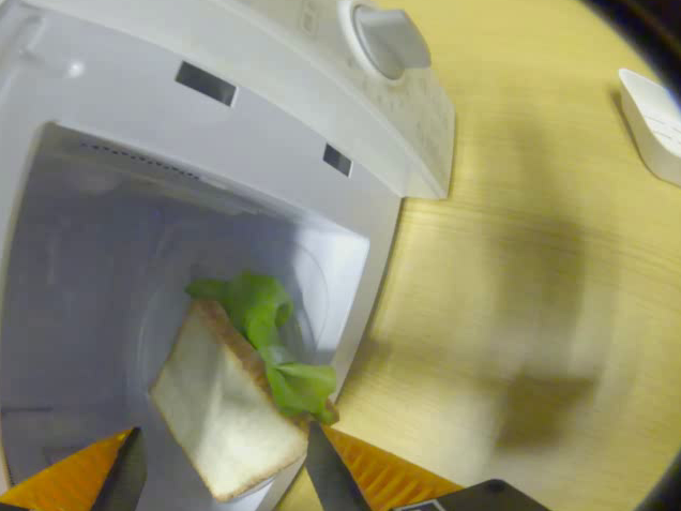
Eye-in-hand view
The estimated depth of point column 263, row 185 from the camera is 5.2in.
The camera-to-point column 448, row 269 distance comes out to 9.3in.
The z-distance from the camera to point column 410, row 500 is 3.0in.
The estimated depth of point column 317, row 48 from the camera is 4.0in.
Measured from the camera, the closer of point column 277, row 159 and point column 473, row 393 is point column 277, row 159.
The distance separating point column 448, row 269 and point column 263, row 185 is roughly 6.1in.
